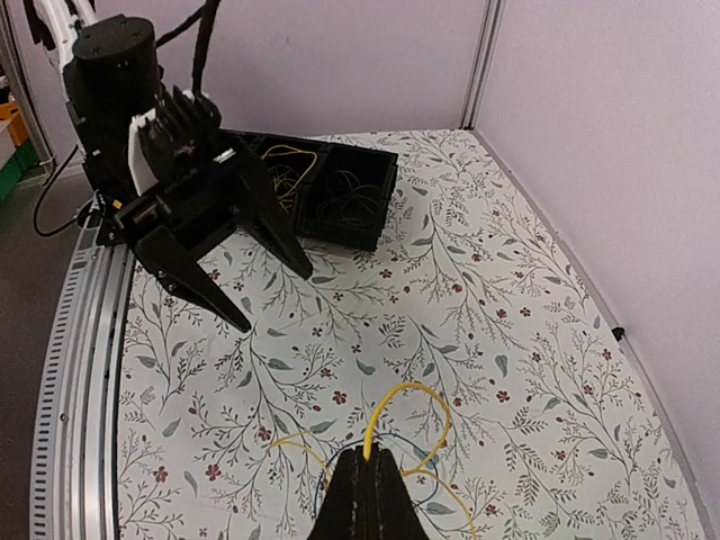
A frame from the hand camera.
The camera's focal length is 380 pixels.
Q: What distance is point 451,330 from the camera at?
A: around 49.5 cm
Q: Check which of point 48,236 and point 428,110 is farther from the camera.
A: point 428,110
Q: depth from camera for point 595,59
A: around 47.2 cm
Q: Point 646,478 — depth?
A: around 35.2 cm
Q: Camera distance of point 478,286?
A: around 54.5 cm
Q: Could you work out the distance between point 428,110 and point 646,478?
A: around 85.9 cm
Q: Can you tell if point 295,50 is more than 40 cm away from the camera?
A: yes
